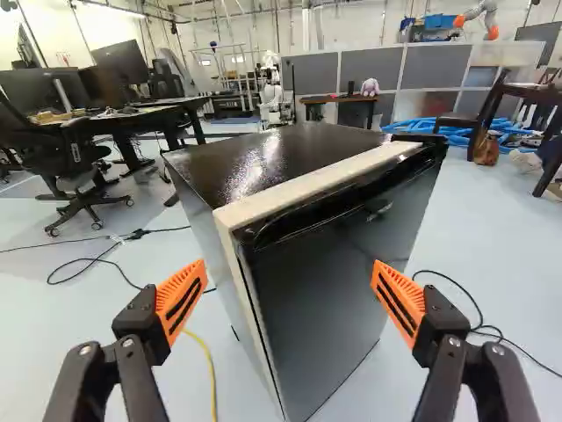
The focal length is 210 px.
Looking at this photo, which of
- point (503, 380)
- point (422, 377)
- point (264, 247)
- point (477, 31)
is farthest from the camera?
point (477, 31)

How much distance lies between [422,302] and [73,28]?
729.6cm

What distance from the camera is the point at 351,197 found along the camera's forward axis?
0.980 ft

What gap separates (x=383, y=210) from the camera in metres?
0.356

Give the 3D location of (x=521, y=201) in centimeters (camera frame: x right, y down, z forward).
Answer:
(188.3, -14.4, 165.6)

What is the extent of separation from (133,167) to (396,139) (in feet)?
11.523

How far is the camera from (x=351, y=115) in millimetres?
3115

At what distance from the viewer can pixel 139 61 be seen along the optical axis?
72.92 inches

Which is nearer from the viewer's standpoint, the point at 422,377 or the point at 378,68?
the point at 422,377

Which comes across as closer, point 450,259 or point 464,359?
point 464,359

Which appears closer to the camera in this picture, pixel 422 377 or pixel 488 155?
pixel 422 377

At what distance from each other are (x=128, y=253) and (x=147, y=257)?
0.170m

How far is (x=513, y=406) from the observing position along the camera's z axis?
0.075 m

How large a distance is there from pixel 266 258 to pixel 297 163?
20.3 cm

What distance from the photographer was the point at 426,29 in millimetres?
2673

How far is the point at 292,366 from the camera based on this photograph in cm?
40.9

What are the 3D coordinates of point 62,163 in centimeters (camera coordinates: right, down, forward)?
(-152.8, -37.4, 137.5)

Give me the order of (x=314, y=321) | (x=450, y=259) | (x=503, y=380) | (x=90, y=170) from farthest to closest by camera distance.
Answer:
1. (x=90, y=170)
2. (x=450, y=259)
3. (x=314, y=321)
4. (x=503, y=380)

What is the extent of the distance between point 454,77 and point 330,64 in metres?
1.725

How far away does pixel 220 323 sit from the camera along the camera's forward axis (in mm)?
952

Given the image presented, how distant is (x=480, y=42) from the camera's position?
2608 mm

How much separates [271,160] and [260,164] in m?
0.026

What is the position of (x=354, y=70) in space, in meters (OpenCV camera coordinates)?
(0.902, -2.067, 2.894)
